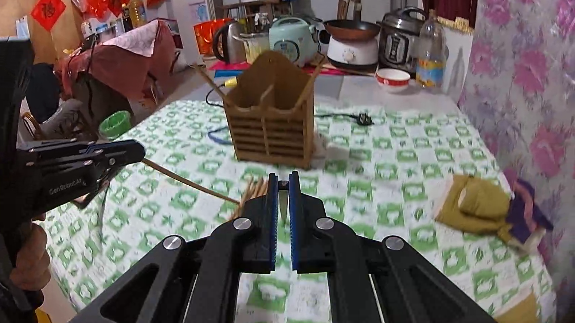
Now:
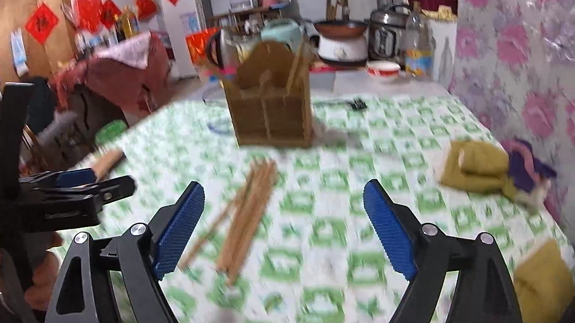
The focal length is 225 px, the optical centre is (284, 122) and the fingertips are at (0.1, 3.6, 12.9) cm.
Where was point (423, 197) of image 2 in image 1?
[418, 234]
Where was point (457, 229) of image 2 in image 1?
[444, 270]
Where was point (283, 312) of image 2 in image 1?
out of view
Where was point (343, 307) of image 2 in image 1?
out of view
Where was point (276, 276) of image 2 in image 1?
[263, 303]
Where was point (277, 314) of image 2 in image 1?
out of view
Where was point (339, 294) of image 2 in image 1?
out of view
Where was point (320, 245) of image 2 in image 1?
[307, 278]
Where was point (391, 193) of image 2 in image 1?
[385, 228]
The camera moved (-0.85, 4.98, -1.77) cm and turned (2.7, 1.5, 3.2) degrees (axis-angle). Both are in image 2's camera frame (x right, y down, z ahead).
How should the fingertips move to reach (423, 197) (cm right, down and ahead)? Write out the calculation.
Match in image 1: (418, 234)
Lens distortion: too large to triangulate
Depth by eye ≈ 25.4 cm
Right of the camera ≈ 19.2 cm
Down from the camera ≈ 10.4 cm
Offset = (right, down, depth) − fingertips = (19.2, 10.4, 25.4) − (0.1, 3.6, 12.9) = (19.1, 6.8, 12.5) cm
Between the fingers? no
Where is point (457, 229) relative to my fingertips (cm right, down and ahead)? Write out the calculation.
Match in image 1: (444, 270)
Lens distortion: too large to triangulate
Depth by eye ≈ 19.1 cm
Right of the camera ≈ 21.2 cm
Down from the camera ≈ 13.1 cm
Offset = (right, down, depth) − fingertips = (21.2, 13.1, 19.1) − (0.1, 3.6, 12.9) = (21.1, 9.5, 6.2) cm
Between the fingers? no
